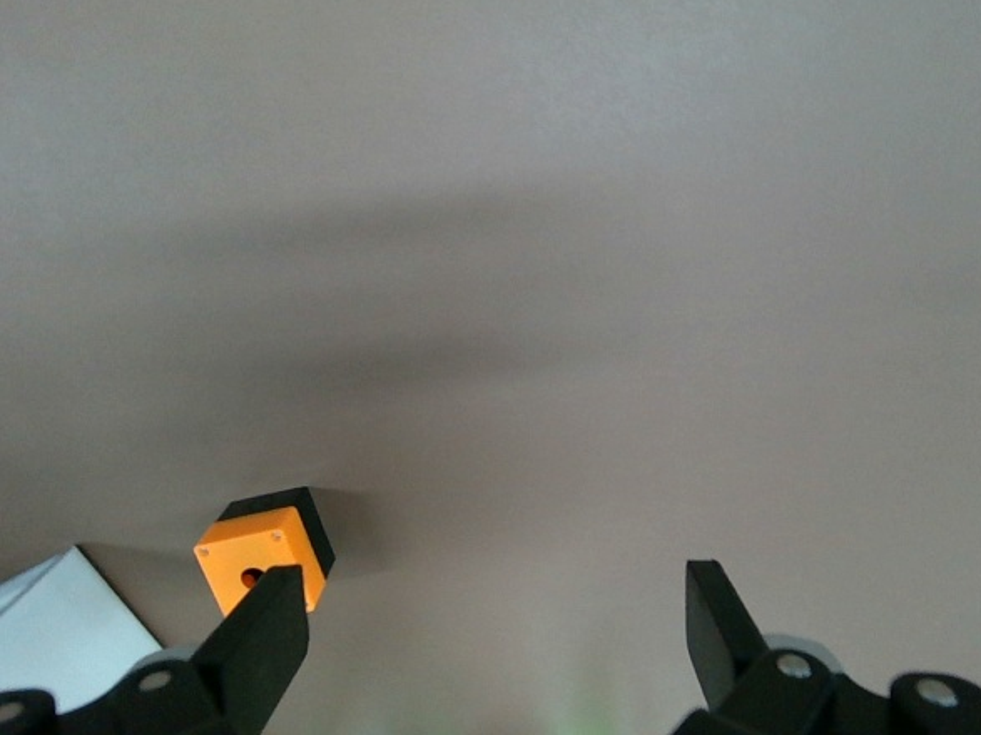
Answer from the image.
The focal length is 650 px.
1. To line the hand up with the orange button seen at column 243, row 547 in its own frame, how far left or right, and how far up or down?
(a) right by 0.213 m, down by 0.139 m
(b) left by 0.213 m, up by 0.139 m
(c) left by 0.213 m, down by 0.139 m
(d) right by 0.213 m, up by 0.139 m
(c)
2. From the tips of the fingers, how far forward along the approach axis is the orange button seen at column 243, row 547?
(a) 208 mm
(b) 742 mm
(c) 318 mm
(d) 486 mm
(c)
